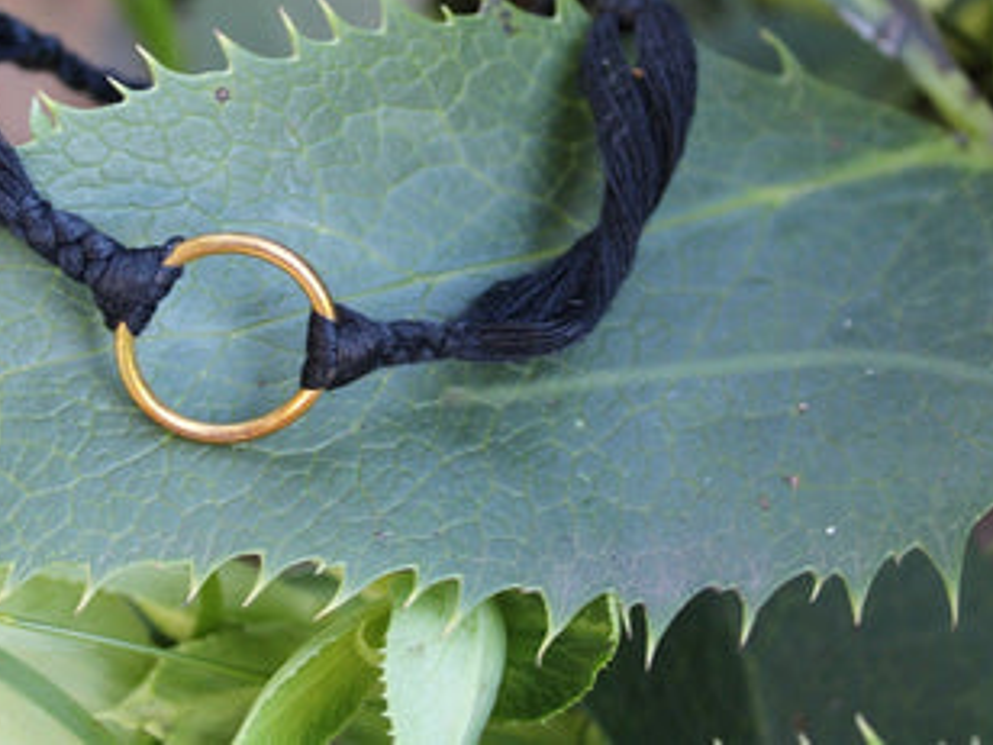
<question>Checking: how far is the black cord from my camera right now?
[A] 0.038 m
[B] 0.183 m
[C] 0.401 m
[D] 0.083 m</question>
<answer>[B]</answer>
<question>Determine whether the brass ring is narrower than 0.03 m.
[A] Yes
[B] No</question>
<answer>[A]</answer>
<question>Estimate the distance that separates the black cord at pixel <130, 285> and the brass ring at pixel <243, 424>. Answer in m.</question>
<answer>0.014 m</answer>
<question>What distance separates the brass ring from the camera?
[A] 0.381 m
[B] 0.776 m
[C] 0.188 m</question>
<answer>[C]</answer>
